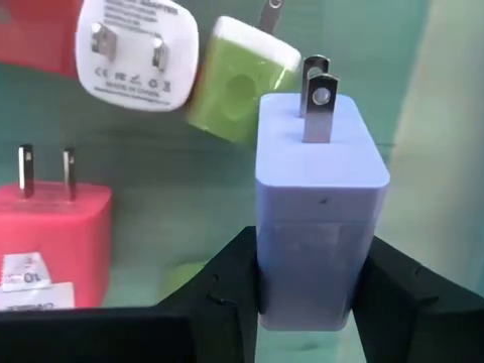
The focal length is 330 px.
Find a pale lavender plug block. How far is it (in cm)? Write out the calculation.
Location: (320, 192)
Endpoints: (256, 193), (385, 193)
Apparent size = 385 - 256 = 129 px
True size ≈ 2.7 cm
Depth = focal length * true size / apparent size = 330 * 2.7 / 129 = 6.9 cm
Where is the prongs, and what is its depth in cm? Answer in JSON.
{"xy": [319, 123], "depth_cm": 7.4}
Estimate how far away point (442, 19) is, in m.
0.137
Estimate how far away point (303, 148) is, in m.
0.075
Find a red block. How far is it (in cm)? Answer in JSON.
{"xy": [38, 247], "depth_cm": 9.2}
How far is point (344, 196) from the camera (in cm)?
6.6
